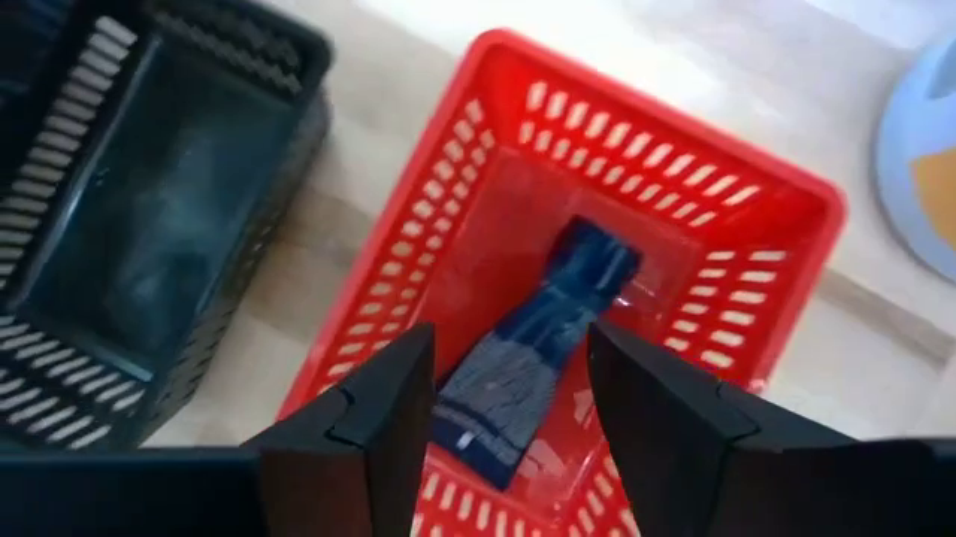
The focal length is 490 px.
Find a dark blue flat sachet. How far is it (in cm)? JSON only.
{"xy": [539, 336], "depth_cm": 17.4}
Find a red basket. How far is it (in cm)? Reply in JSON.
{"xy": [674, 121], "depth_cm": 13.1}
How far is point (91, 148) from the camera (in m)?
0.198
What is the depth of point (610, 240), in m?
0.175
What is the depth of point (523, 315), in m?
0.176
